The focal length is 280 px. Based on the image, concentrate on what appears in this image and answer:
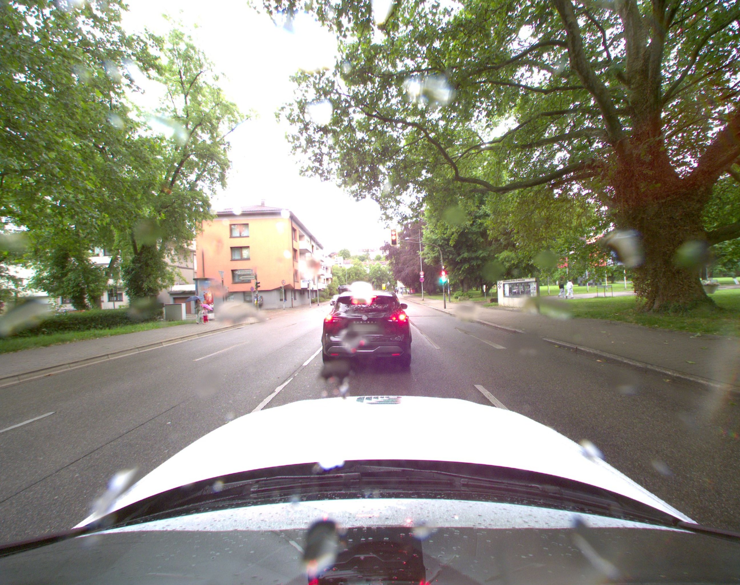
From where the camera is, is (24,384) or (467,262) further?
(467,262)

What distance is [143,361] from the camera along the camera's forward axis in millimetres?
7521

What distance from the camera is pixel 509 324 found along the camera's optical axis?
37.2ft

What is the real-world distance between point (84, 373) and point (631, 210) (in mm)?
15658

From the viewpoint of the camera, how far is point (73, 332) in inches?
512

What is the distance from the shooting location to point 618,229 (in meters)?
8.76

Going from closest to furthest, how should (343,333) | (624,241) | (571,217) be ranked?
(343,333)
(624,241)
(571,217)

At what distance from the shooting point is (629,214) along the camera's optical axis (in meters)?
8.96

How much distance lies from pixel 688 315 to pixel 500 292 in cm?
1202

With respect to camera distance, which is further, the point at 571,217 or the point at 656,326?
the point at 571,217

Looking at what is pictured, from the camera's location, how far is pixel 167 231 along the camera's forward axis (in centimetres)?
1601

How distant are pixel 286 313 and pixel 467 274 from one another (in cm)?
2096

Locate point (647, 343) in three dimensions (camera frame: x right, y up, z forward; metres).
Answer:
(6.35, -1.21, 6.46)

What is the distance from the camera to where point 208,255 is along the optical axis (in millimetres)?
33609

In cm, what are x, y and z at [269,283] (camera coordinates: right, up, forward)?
(-1289, 94, 3389)

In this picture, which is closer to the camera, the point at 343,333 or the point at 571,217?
the point at 343,333

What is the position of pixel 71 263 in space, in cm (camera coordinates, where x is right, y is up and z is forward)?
(-2081, 183, 1897)

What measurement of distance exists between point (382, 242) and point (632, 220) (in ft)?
194

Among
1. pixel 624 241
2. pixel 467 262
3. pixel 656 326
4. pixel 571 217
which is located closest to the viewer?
pixel 656 326

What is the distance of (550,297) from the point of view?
27.4 meters

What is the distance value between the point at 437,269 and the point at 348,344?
161ft

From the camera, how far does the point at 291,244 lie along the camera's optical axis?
35085 mm

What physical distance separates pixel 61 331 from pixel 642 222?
23696mm
